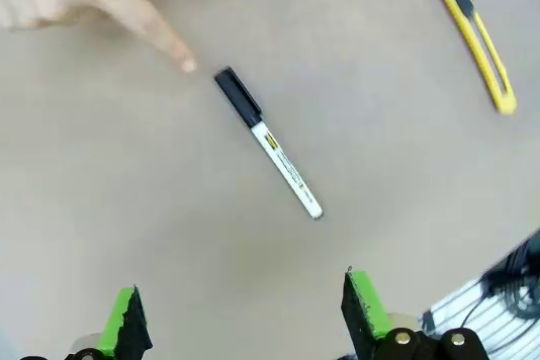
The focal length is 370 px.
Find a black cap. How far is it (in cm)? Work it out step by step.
Position in the image: (234, 88)
Edge pixels: (221, 71), (258, 122)
Apparent span = sqrt((258 - 221)^2 + (122 - 71)^2) = 63 px
Real span ≈ 4.9 cm
Distance from the camera = focal length * real span / apparent span = 370 * 4.9 / 63 = 28.8 cm
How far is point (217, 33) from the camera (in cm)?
27.7
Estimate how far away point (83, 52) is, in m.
0.294
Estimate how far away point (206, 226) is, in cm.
30.6
